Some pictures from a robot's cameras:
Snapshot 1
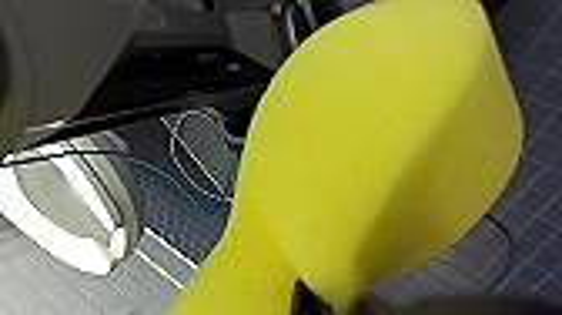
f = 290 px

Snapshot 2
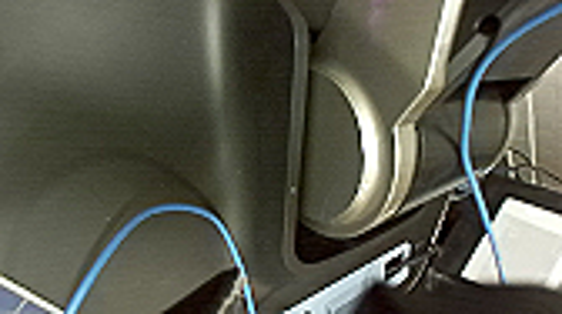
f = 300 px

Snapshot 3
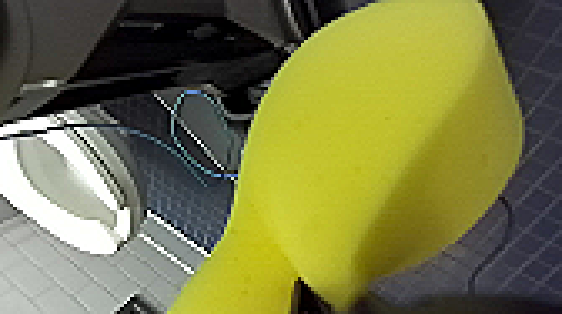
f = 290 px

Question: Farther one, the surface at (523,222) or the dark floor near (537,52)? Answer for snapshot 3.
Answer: The surface at (523,222)

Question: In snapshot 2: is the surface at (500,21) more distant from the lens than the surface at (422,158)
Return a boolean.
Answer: False

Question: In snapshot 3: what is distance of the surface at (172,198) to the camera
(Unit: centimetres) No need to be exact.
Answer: 105 cm

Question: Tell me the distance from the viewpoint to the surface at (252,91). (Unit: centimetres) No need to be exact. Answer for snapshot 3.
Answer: 54 cm

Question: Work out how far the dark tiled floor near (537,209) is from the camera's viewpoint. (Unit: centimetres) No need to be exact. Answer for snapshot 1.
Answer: 57 cm

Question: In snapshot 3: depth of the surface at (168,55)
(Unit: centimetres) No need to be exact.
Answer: 24 cm

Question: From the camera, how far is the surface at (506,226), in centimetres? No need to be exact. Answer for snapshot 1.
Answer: 61 cm

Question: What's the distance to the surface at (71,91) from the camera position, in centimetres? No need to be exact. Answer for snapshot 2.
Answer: 15 cm

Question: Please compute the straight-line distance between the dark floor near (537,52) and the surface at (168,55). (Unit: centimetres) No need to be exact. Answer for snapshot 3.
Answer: 61 cm

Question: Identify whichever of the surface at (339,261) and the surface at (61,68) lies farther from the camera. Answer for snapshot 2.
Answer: The surface at (339,261)

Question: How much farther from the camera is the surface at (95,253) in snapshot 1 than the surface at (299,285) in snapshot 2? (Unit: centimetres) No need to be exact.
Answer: 46 cm

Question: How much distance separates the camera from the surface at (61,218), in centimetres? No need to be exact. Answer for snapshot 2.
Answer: 15 cm

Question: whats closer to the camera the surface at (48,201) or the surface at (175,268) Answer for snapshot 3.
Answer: The surface at (48,201)

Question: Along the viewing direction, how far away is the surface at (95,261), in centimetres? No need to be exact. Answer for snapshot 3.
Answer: 107 cm

